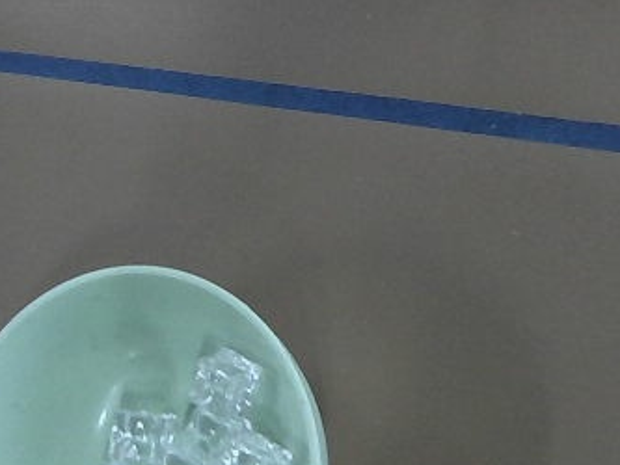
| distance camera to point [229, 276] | 0.335 m |
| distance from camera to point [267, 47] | 0.352 m |
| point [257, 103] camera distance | 0.348 m |
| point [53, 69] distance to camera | 0.385 m |
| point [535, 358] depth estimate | 0.290 m |
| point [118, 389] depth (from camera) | 0.326 m |
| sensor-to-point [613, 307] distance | 0.285 m |
